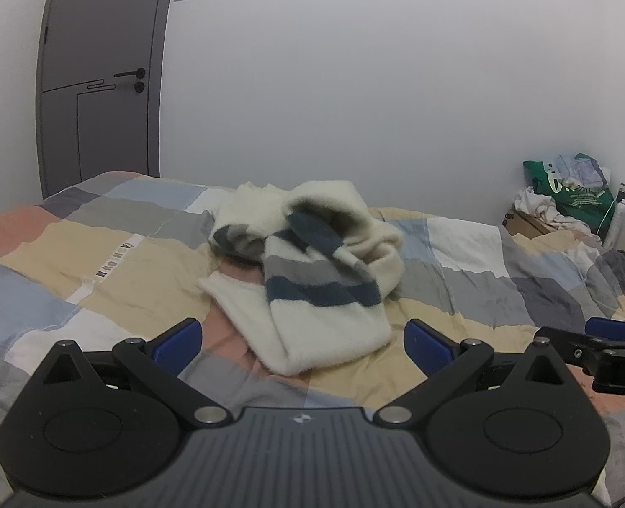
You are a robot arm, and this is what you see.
(1) how much farther is the grey door seen at (95,91) compared to the bed seen at (108,275)
Solution: roughly 698mm
(2) Out of the green bag seen at (568,187) and the sweater seen at (304,279), which one is the farther away?
Solution: the green bag
(3) the camera and the plain white wall seen at (367,112) less than 520mm apart?
Solution: no
(4) How far does the camera sit from the spot at pixel (351,110)?
Solution: roughly 1190mm
